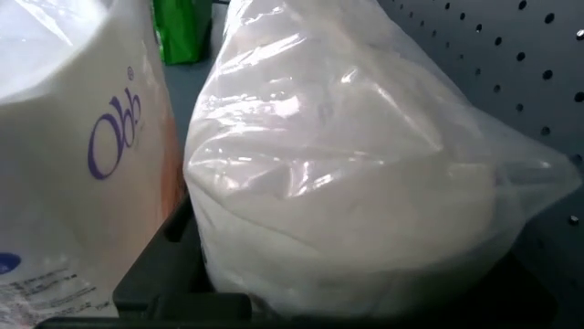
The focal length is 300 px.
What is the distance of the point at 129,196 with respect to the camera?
119 millimetres

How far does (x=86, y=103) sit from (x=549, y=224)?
25.2 cm

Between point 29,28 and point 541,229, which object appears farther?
point 541,229

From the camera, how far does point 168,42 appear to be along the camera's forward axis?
14.53 inches

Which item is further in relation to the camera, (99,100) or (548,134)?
(548,134)

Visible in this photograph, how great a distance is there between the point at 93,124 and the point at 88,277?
0.203 feet

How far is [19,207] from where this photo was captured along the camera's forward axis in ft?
0.27

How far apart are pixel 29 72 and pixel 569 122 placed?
0.26 m

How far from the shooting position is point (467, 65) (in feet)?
0.86

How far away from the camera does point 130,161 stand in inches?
4.60

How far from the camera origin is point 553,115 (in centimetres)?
19.5

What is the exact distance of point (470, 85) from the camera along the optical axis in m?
0.26

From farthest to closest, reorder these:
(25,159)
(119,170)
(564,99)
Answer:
1. (564,99)
2. (119,170)
3. (25,159)

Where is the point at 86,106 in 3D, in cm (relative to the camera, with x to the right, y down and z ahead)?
(-6.0, -1.7, 9.0)

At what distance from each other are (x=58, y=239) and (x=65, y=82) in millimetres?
51

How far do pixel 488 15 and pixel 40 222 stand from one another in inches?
12.45

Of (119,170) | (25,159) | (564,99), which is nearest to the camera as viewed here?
(25,159)

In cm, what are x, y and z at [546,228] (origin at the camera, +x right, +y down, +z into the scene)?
(16.4, 4.2, 19.2)

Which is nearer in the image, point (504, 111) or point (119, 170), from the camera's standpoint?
point (119, 170)

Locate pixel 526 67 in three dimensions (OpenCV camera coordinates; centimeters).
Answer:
(16.9, -6.8, 21.5)

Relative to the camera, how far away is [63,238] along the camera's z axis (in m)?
0.10

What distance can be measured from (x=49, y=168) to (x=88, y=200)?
19mm

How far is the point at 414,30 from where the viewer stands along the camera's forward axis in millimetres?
331
